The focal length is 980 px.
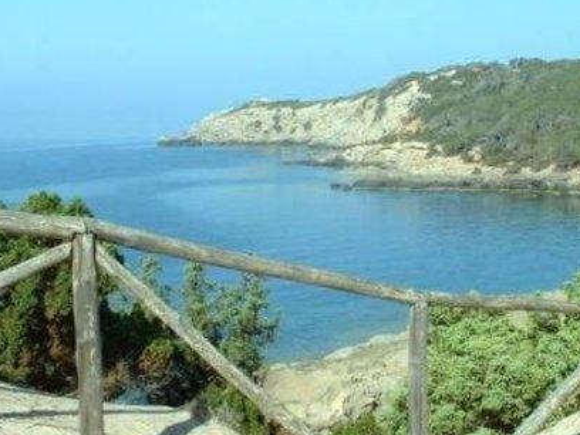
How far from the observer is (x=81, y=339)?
4.65 meters

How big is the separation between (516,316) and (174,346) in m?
9.19

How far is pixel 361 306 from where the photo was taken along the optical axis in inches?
1713

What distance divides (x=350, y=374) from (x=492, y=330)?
13465 mm

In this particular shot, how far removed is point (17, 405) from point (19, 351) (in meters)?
9.38

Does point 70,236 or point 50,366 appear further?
point 50,366

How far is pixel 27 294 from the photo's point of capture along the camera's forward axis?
575 inches

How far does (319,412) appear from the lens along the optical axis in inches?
1045

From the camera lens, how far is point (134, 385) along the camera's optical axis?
16352mm

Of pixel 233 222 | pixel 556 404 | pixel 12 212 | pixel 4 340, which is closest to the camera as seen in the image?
pixel 12 212

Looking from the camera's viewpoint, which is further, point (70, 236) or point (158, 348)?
point (158, 348)

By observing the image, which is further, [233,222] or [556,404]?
[233,222]

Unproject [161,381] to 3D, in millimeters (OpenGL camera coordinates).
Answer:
(-2158, -2757, -16494)

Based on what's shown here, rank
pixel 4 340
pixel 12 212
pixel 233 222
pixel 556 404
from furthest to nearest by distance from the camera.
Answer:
pixel 233 222, pixel 4 340, pixel 556 404, pixel 12 212

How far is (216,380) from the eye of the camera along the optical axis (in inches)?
713

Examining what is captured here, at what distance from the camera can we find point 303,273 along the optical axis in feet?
16.8

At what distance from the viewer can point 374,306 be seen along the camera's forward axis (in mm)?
43900

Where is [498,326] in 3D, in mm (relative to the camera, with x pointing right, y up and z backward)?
(3673, -1919, -17153)

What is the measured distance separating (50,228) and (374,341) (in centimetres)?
3187

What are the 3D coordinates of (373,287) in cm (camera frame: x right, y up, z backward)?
(45, -38, -531)

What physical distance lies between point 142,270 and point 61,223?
28773mm

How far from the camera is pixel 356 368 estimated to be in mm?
30781

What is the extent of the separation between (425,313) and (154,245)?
1.61m
